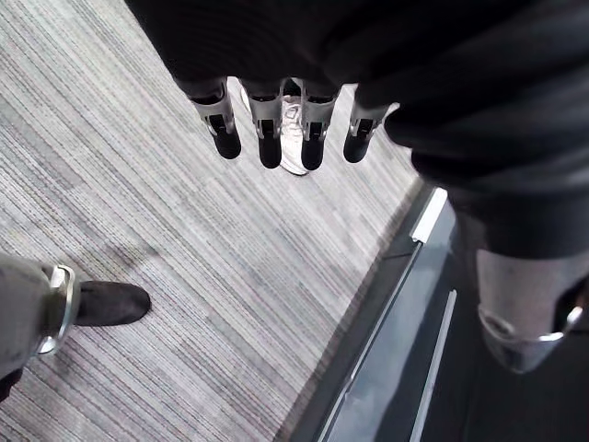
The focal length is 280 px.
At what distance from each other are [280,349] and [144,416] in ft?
0.824

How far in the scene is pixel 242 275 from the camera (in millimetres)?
583

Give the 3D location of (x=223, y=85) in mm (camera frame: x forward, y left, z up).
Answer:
(104, 30, 53)

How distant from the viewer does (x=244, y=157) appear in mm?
651

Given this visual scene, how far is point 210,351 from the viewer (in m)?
0.518

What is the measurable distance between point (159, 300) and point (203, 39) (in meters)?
0.518

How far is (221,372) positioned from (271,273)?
0.694 ft

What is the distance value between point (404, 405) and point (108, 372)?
0.533 m

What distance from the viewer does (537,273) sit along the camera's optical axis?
0.250 ft

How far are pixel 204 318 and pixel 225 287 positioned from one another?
6.6 centimetres

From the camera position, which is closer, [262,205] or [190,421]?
[190,421]

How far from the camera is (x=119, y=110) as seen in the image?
0.536 meters

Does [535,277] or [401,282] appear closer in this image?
[535,277]

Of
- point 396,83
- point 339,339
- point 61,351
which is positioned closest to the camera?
point 396,83

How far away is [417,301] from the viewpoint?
2.119 feet

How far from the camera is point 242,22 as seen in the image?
2.50 inches

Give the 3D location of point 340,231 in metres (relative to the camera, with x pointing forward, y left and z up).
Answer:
(0.752, -0.102, -0.006)

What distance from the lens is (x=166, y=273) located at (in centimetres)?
51.5

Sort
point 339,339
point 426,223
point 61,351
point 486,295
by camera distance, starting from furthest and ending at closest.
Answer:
point 426,223
point 339,339
point 61,351
point 486,295

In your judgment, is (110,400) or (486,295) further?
(110,400)

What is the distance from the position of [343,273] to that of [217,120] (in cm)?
62.6

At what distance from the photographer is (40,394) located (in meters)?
0.394

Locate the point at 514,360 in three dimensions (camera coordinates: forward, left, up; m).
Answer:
(0.102, -0.076, -0.047)
